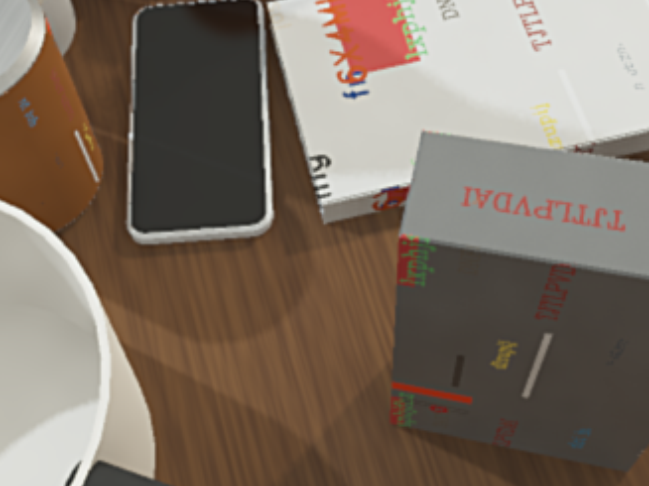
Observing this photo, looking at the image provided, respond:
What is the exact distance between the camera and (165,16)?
1.749ft

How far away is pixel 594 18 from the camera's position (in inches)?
19.97

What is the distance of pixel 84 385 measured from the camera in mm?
439

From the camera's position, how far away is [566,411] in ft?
1.232

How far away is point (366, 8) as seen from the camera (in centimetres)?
51.7

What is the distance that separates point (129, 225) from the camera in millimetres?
473

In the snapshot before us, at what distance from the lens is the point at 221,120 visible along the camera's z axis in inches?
19.67

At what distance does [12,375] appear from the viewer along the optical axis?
44.3cm

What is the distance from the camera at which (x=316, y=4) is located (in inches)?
20.47
